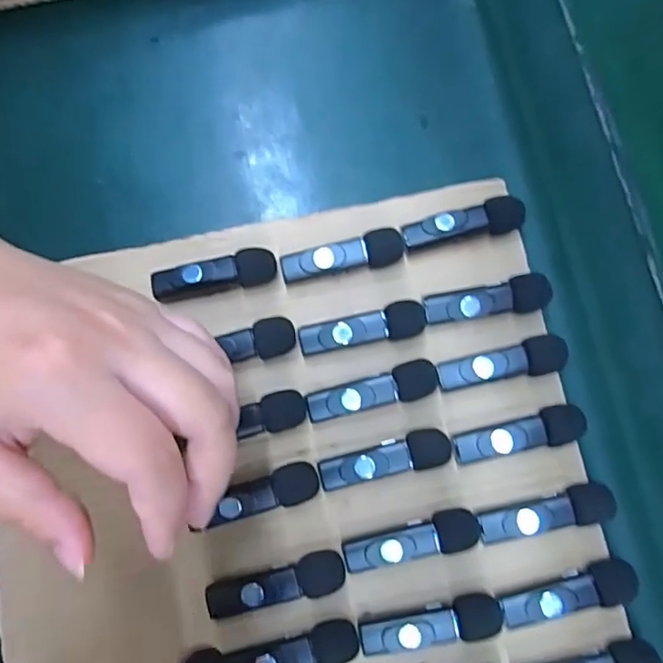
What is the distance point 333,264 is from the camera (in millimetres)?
280

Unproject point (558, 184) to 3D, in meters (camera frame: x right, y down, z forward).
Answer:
(0.131, -0.085, 0.317)

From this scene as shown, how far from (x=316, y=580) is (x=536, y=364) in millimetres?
150

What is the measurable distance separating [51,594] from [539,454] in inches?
9.71

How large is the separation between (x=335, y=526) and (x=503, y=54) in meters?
0.280

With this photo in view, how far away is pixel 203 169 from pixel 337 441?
0.557ft

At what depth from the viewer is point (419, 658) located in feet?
0.860

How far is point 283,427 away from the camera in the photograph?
0.895 feet

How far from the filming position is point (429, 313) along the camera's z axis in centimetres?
28.1

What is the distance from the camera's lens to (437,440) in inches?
10.51

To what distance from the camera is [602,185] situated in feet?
1.049

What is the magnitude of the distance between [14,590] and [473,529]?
21.8 cm

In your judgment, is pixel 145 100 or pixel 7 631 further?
pixel 145 100

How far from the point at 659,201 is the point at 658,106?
0.489 feet

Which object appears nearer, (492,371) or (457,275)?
(492,371)

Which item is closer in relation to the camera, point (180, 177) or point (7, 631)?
point (7, 631)

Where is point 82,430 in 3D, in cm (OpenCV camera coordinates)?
(-7.3, 2.9, 16.0)

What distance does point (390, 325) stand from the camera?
279 mm

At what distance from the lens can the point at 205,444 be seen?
187mm

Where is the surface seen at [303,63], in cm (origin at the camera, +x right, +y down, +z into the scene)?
(-1.6, -15.8, 32.2)

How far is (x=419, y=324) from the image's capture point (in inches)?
11.06
